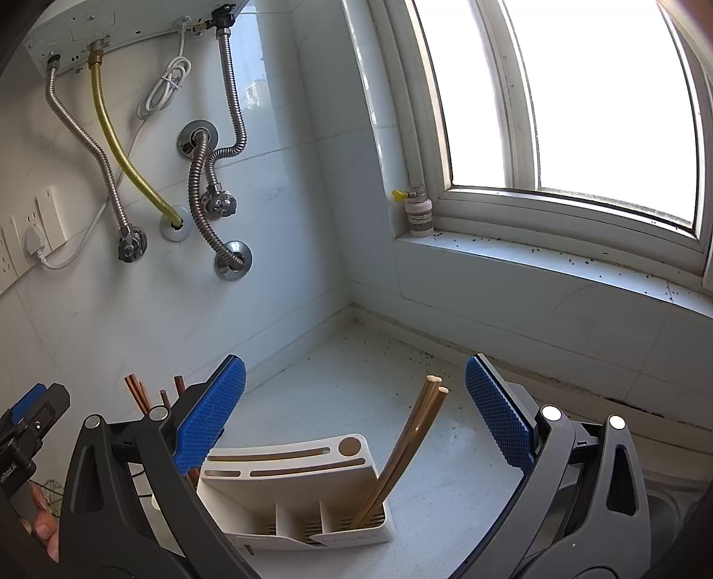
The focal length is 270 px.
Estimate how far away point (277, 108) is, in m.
0.396
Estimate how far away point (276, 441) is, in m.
0.374
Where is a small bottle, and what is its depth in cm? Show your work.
Pixel: (417, 204)
Opposite edges: (406, 215), (432, 203)
Size in the image = sqrt((432 - 406)^2 + (215 - 203)^2) = 29 px
Physical size: about 4.5 cm
Distance from the camera = focal length * physical size / size in the image = 270 * 4.5 / 29 = 41.9 cm
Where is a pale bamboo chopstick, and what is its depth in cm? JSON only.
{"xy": [436, 401], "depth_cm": 15.2}
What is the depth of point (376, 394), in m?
0.432
